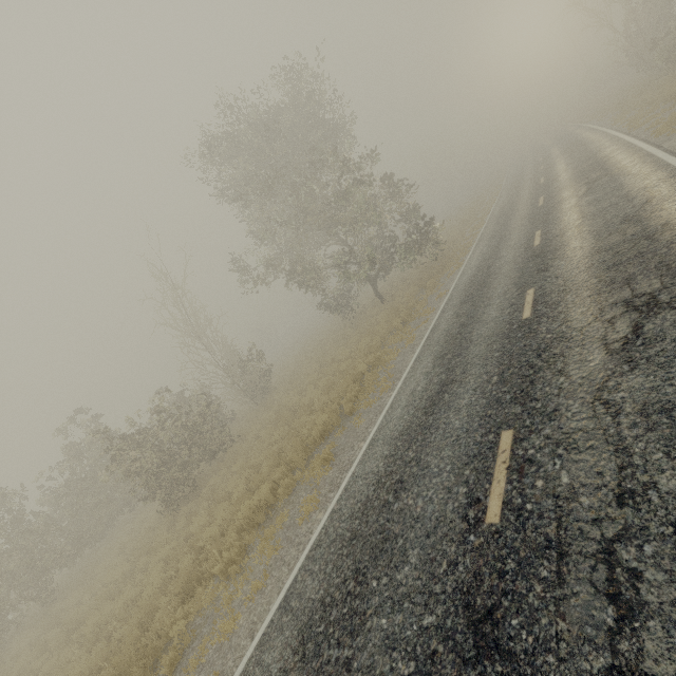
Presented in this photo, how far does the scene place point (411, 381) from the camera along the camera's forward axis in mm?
9086

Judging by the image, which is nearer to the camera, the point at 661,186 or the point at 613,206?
the point at 661,186

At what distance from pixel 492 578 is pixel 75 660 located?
38.9ft

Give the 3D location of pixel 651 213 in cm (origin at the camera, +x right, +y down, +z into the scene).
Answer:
(712, -282, 768)

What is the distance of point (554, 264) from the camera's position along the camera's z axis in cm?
884

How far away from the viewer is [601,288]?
21.2ft

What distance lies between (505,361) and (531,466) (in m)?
2.76

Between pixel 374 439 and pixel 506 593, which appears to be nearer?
pixel 506 593

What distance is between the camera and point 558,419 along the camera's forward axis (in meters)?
4.55

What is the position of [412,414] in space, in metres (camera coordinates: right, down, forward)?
(1.65, 1.70, 7.49)

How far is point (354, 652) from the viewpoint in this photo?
3811mm

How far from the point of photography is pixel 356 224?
18.5 m

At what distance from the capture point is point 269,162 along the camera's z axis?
56.7ft

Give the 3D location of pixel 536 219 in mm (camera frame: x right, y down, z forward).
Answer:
(8061, -4837, 13758)

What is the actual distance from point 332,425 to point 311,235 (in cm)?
1679

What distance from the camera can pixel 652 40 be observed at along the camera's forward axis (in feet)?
70.8

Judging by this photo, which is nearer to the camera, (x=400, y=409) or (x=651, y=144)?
(x=400, y=409)

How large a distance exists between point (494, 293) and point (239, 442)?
14.0 meters

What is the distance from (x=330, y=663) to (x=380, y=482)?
2705 millimetres

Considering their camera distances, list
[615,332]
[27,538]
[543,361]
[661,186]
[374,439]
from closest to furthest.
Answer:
[615,332] → [543,361] → [374,439] → [661,186] → [27,538]

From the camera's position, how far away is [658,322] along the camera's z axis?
4816mm

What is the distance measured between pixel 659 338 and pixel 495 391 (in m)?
2.31

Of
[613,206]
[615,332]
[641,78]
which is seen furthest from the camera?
[641,78]
